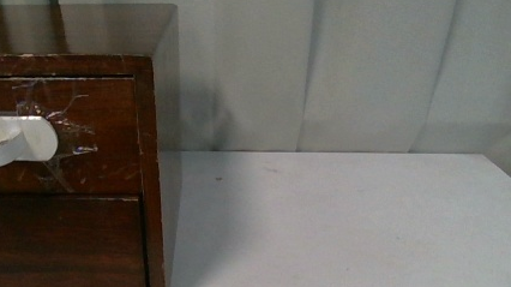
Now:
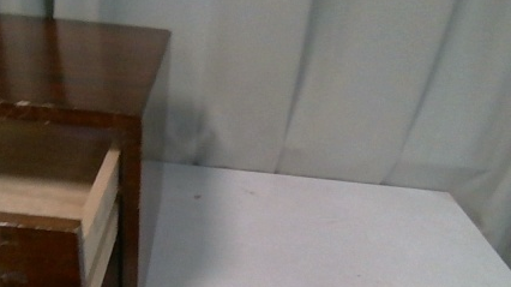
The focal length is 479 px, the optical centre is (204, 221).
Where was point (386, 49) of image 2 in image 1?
[401, 4]
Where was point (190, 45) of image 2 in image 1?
[197, 22]
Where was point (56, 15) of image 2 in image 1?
[61, 2]
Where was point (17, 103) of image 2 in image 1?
[21, 56]
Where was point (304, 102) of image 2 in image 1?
[320, 70]
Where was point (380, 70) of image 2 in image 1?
[397, 26]
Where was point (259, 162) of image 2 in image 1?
[280, 140]
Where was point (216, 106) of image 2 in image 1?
[230, 84]
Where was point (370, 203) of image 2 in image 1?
[400, 170]
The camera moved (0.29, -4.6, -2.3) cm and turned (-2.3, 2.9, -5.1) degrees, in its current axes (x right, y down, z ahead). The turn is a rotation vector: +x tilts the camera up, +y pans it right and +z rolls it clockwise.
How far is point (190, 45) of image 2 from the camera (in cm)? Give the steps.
Same point in image 1: (197, 22)
Lens distortion: small
With the camera's turn undone = (197, 22) rotated by (2.3, -2.9, 5.1) degrees = (191, -2)
Parallax in y = -2 − 45 = -47 px
Pixels from centre = -2 − 221 = -223 px
Depth = (focal length × move down − pixels from centre × move ahead) / parallax = (479 × (-4.6) − (-223) × (-2.3)) / (-47) = (-2203.4 − 512.9) / (-47) = -2716.3 / (-47) = 57.8 cm
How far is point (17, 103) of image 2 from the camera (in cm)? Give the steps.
Same point in image 1: (21, 56)
Lens distortion: small
With the camera's turn undone = (21, 56) rotated by (2.3, -2.9, 5.1) degrees = (7, 13)
Parallax in y = 13 − 103 = -90 px
Pixels from centre = 13 − 221 = -208 px
Depth = (focal length × move down − pixels from centre × move ahead) / parallax = (479 × (-4.6) − (-208) × (-2.3)) / (-90) = (-2203.4 − 478.4) / (-90) = -2681.8 / (-90) = 29.8 cm
